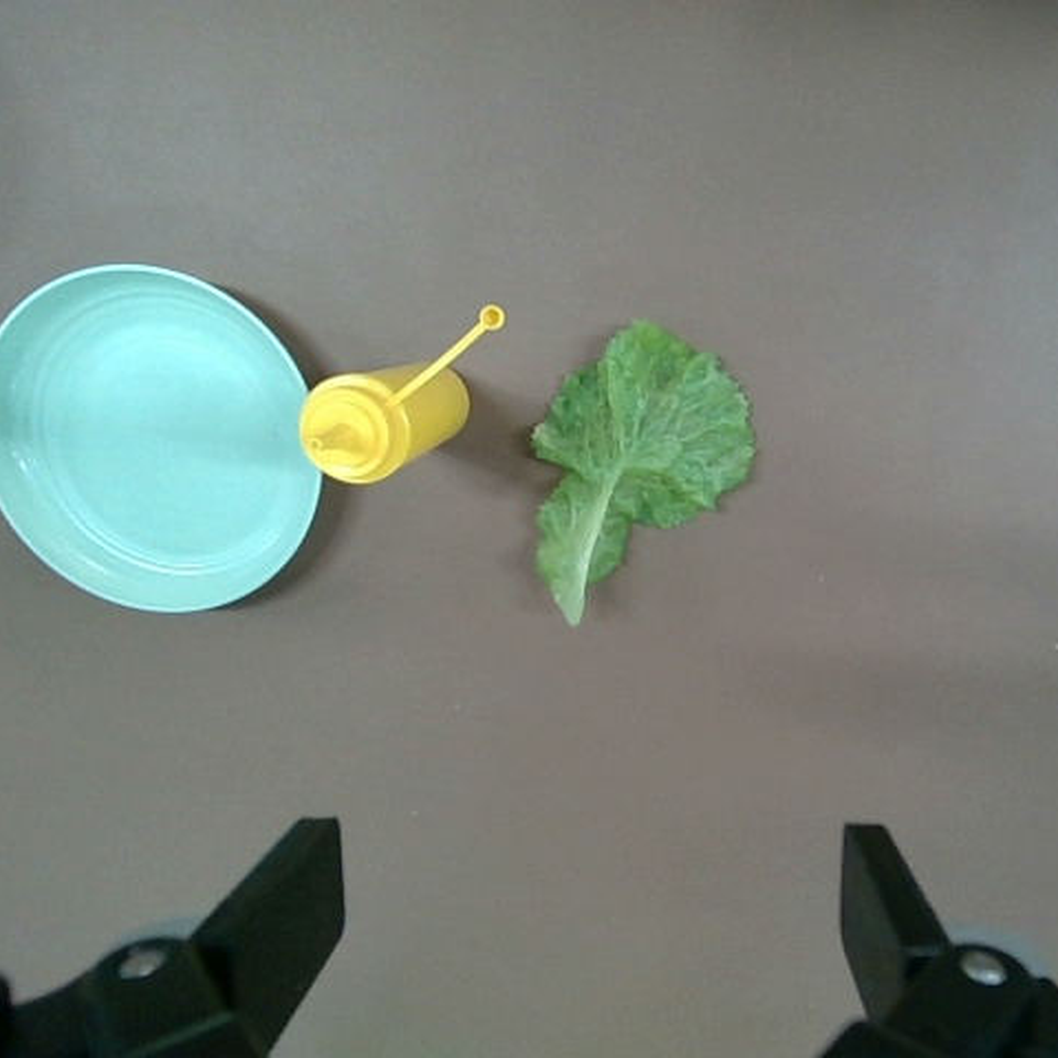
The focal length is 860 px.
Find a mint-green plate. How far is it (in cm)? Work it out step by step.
Pixel: (137, 402)
Edges: (118, 266), (170, 610)
Apparent size = sqrt((170 - 118)^2 + (610 - 266)^2) = 348 px
Real size ≈ 19.8 cm
Distance from the camera = focal length * real size / apparent size = 860 * 19.8 / 348 = 48.9 cm
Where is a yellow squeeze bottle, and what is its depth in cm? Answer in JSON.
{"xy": [369, 419], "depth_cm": 35.2}
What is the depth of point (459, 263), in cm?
48.3
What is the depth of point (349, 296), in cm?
48.8
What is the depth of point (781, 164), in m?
0.469
